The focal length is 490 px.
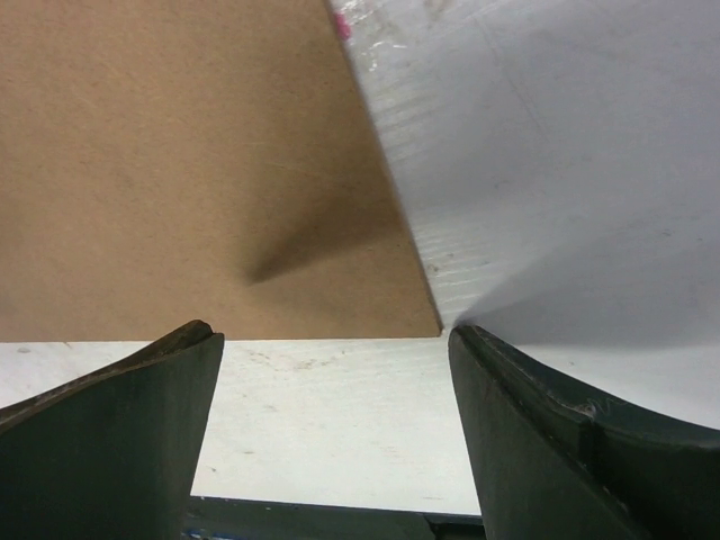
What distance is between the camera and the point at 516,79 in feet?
0.316

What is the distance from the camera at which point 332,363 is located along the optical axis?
0.590 feet

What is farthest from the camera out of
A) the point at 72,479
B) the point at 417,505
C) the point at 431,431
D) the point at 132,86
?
the point at 417,505

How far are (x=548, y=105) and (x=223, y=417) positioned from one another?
20.4cm

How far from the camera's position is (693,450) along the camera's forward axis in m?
0.048

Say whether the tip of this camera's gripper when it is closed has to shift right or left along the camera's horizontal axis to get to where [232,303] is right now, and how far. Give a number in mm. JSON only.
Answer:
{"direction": "left", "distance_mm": 37}

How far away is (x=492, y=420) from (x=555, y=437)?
1.28 inches

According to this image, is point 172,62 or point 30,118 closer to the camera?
point 172,62

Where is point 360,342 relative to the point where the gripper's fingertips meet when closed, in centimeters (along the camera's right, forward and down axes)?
(0.8, 1.7, 0.7)

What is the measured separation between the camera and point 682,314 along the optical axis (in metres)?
0.123

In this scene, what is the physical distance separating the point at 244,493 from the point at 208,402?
197 mm

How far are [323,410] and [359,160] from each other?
0.401ft

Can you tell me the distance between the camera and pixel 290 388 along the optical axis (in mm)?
200

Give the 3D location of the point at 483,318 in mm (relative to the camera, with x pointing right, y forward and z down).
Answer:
(36, 143, 14)

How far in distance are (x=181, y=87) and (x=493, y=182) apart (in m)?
0.078

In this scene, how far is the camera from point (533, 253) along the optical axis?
12.3 cm

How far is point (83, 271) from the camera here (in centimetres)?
18.5

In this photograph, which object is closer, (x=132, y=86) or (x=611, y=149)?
(x=611, y=149)

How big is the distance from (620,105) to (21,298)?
0.239 metres

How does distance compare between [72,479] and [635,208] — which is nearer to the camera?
[72,479]

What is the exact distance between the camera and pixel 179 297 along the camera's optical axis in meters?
0.178

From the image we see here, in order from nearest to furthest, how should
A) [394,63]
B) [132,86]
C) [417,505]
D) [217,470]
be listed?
[394,63] < [132,86] < [417,505] < [217,470]

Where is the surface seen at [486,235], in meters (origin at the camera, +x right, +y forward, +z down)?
(0.032, 0.123, -0.009)

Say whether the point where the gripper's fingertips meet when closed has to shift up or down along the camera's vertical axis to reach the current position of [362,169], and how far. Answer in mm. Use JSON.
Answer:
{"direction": "up", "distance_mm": 43}

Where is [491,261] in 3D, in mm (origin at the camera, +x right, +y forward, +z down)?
(34, 128, -2)

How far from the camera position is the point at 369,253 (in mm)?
138

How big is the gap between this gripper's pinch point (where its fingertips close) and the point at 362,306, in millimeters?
12
